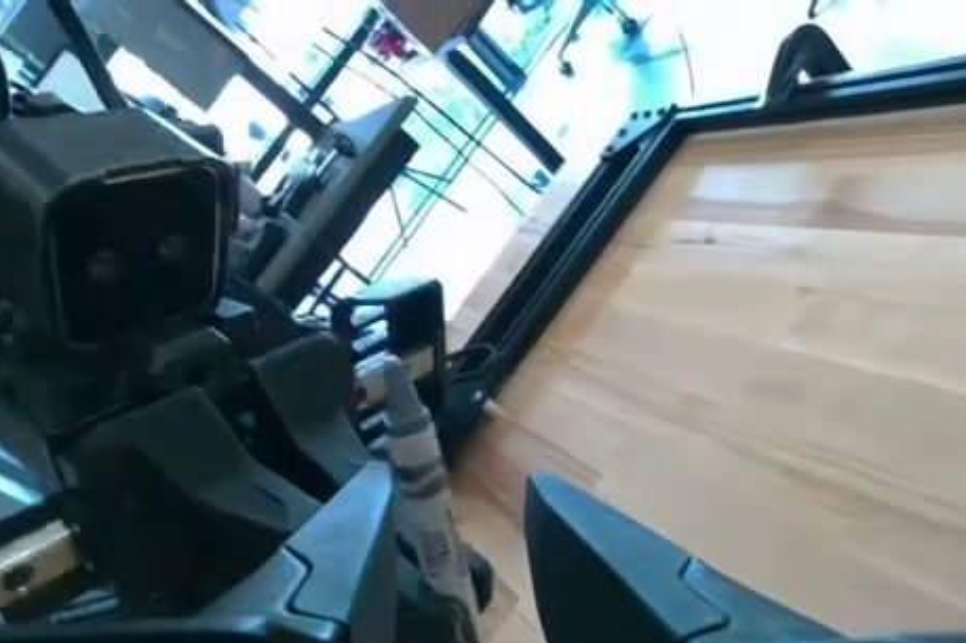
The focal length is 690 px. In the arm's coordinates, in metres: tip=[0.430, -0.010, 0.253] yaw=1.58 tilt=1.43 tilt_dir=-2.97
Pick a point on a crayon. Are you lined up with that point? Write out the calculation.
Crayon: pixel (418, 475)
Going straight down, the gripper lands: below the image
Error right in the image ≈ -0.010 m
Error up in the image ≈ 0.010 m
Image right, in the arm's axes = (cos(yaw), sin(yaw)) = (cos(1.58), sin(1.58)) = (-0.009, 1.000)
Image up, in the arm's axes = (-sin(yaw), cos(yaw)) = (-1.000, -0.009)
Move = error right × image right + error up × image up = -0.010 × (-0.009, 1.000) + 0.010 × (-1.000, -0.009) = (-0.010, -0.010) m
Target = tip + move = (0.430, -0.010) + (-0.010, -0.010) = (0.420, -0.020) m
Distance to move = √((-0.010)² + (-0.010)²) = 0.014 m
Lined up (within 0.02 m)? 0.014 < 0.02, so yes
